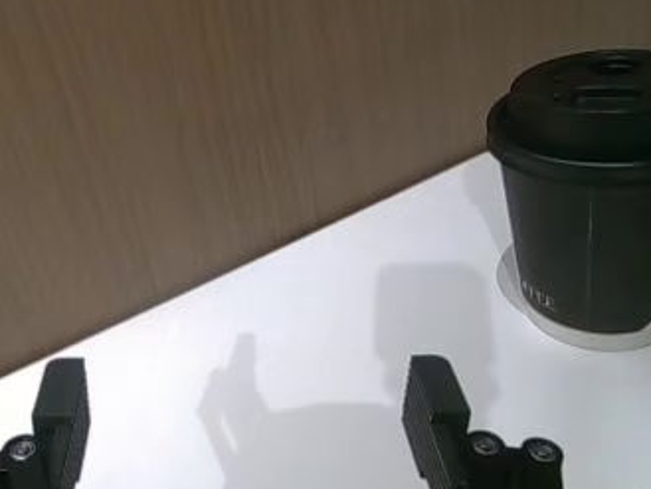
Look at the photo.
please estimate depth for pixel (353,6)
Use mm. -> 416 millimeters
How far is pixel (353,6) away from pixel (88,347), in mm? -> 226 millimeters
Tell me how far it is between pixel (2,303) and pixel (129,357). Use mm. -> 68 millimeters
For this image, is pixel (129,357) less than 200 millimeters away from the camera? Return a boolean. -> False
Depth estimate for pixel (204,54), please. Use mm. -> 377 millimeters
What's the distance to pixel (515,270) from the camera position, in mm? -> 395 millimeters
